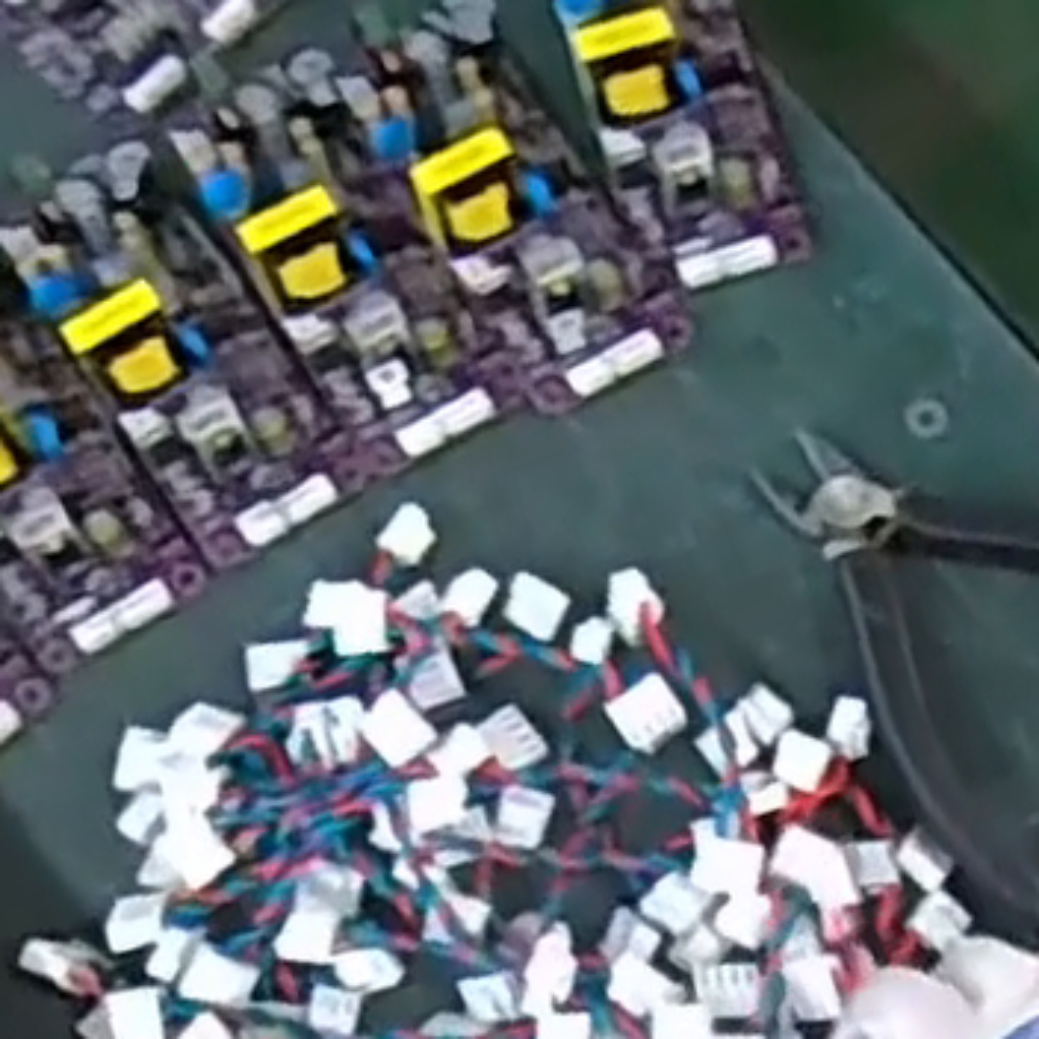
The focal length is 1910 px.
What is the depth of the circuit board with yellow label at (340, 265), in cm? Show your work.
Edges: (262, 66), (457, 438)
Actual span ≈ 12.4 cm
Span in pixels = √((457 − 262)² + (438 − 66)²) = 420 px
Distance = focal length × actual span ÷ span in pixels = 1910 × 12.4 ÷ 420 = 56.4 cm
